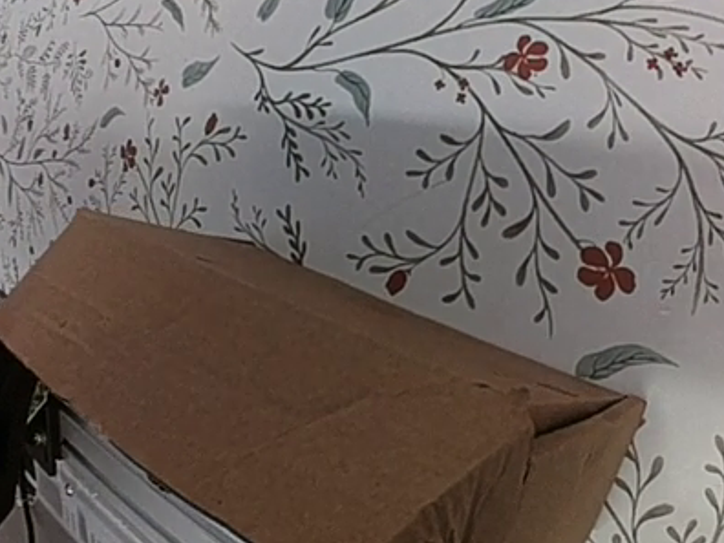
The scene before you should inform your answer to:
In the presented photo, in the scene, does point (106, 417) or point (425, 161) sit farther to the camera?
point (425, 161)

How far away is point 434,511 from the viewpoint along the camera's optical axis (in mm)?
86

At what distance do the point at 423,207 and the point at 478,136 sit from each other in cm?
3.2

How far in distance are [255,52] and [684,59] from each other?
0.617 ft

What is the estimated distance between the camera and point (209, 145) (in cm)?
29.5

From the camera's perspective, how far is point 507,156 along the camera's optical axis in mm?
197

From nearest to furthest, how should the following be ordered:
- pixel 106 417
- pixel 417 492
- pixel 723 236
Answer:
pixel 417 492
pixel 106 417
pixel 723 236

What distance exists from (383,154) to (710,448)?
0.499ft

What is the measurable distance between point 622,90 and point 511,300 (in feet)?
0.250

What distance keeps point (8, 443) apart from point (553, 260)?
0.199 metres

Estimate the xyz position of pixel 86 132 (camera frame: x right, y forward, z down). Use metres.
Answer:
(-0.185, 0.383, -0.091)

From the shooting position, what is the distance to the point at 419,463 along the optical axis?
93mm

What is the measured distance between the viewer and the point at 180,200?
312 mm

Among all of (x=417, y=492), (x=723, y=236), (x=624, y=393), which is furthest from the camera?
(x=624, y=393)

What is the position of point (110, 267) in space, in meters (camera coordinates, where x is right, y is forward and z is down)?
(-0.075, 0.176, -0.001)

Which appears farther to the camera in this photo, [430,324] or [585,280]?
[430,324]

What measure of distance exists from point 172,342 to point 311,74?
151 millimetres

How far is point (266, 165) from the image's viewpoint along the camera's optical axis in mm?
269

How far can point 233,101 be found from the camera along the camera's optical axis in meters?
0.283

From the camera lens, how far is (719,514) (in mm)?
156

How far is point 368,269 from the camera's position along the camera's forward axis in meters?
0.235

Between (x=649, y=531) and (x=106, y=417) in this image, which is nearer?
(x=106, y=417)

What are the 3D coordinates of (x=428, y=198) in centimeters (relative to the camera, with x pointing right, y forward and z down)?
(2.3, 21.7, -2.6)
